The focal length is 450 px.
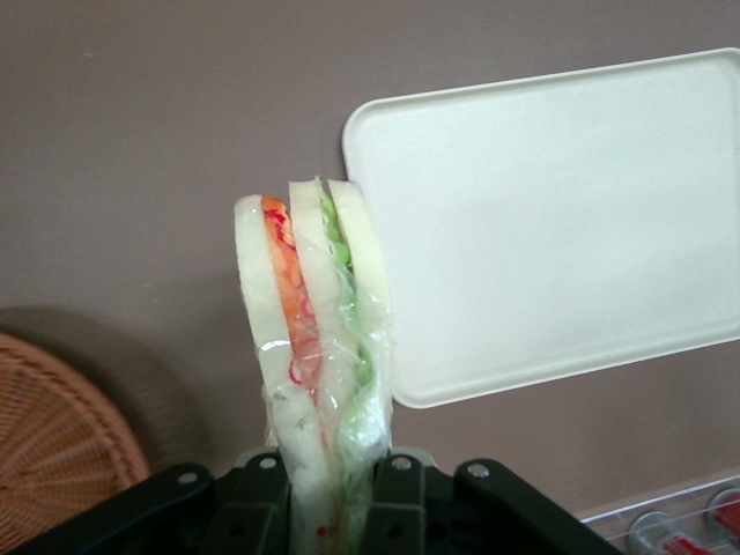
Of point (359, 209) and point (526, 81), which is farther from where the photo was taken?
point (526, 81)

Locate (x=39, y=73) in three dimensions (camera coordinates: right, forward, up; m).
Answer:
(-0.256, 0.344, 0.162)

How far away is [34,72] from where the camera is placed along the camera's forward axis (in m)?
0.34

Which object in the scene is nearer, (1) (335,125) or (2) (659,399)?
(1) (335,125)

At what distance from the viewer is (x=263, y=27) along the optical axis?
357mm

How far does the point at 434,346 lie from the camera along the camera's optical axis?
0.40 metres

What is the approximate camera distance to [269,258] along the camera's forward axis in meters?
0.15

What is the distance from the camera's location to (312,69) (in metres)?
0.36

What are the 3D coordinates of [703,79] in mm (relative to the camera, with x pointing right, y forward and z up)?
(297, 402, 184)

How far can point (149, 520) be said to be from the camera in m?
0.10

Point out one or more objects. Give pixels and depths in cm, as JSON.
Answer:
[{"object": "sandwich", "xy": [315, 348], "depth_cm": 13.5}]

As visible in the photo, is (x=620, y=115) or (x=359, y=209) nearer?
(x=359, y=209)

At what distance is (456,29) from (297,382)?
0.35 metres

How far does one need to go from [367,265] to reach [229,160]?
0.26 meters

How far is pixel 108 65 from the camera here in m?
0.35

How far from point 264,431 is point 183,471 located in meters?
0.30

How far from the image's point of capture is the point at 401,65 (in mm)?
372

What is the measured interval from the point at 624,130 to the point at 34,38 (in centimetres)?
48.9
